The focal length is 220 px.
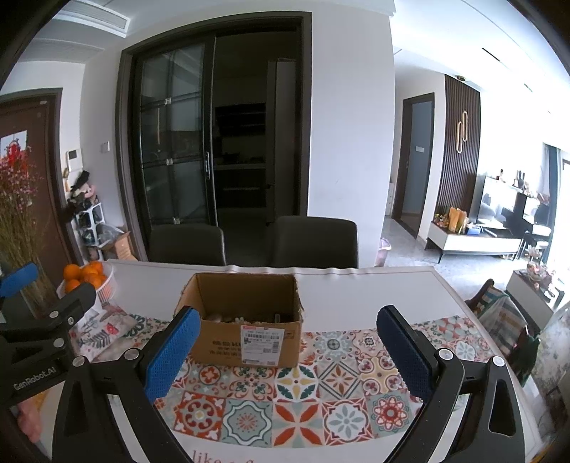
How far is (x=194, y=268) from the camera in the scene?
0.781 metres

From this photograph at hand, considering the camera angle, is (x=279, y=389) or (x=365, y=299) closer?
(x=279, y=389)

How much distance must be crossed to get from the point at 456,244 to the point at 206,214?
2.756 m

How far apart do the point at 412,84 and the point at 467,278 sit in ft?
9.559

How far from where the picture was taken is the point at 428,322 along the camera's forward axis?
0.526 m

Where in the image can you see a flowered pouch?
(104, 330)

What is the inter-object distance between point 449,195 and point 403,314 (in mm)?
2570

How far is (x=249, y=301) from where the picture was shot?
0.519 meters

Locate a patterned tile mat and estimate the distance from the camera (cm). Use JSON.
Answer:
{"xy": [306, 399], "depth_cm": 35.8}

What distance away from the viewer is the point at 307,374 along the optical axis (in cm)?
41.4

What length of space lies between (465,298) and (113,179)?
3508 millimetres

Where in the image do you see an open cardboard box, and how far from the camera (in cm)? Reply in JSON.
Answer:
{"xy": [246, 338], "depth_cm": 37.3}

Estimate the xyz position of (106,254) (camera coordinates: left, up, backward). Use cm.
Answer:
(171.1, -8.6, -154.3)

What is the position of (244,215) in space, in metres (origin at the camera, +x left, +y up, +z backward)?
(0.697, 0.477, -3.424)

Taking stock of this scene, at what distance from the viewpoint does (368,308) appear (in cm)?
60.3

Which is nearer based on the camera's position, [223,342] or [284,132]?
[223,342]

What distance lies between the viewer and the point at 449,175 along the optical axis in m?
2.126

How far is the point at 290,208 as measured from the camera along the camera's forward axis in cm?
179.6

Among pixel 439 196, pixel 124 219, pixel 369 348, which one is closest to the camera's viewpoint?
pixel 369 348

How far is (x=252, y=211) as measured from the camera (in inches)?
141.75
